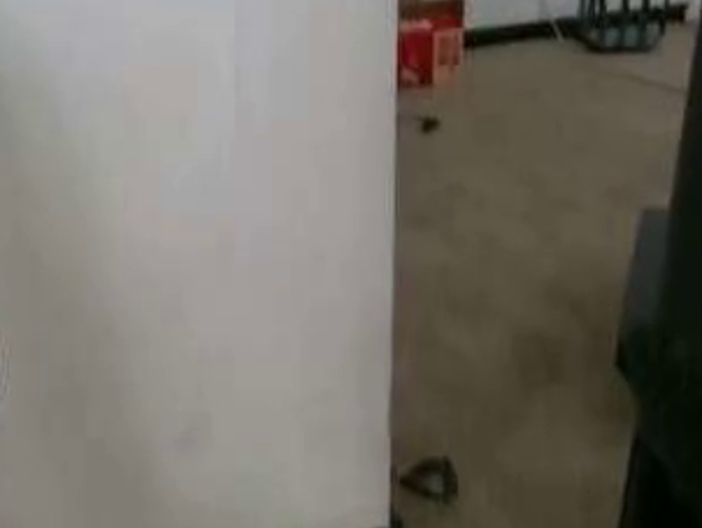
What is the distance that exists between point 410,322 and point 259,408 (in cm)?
57.5

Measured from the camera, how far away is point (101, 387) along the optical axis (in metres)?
0.551

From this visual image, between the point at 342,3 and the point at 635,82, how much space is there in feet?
7.169

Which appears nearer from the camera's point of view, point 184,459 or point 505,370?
point 184,459

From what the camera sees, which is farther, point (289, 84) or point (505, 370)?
point (505, 370)

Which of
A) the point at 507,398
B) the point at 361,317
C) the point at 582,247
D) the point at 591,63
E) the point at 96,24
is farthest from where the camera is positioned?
the point at 591,63

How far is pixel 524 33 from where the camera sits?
9.721ft

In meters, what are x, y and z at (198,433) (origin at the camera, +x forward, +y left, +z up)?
(0.592, 0.123, -0.103)

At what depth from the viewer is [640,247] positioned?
1.164m

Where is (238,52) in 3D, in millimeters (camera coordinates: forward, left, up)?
(540, 82, 112)

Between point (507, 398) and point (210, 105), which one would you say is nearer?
point (210, 105)

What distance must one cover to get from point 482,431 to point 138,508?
47.2 centimetres

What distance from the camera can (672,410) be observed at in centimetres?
11.4

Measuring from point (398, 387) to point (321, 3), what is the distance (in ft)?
1.721

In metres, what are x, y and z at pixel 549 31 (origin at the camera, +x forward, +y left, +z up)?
(3.014, -0.718, 0.642)

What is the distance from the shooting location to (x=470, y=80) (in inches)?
104.33

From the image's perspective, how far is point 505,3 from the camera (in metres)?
2.931

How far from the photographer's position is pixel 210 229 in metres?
0.559

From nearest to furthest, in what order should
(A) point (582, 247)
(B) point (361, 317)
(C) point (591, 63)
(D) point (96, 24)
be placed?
(D) point (96, 24)
(B) point (361, 317)
(A) point (582, 247)
(C) point (591, 63)

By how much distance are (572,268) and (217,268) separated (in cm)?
90.2

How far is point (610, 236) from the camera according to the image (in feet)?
4.806

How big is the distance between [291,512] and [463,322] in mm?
571

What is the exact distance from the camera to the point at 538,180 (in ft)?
5.723
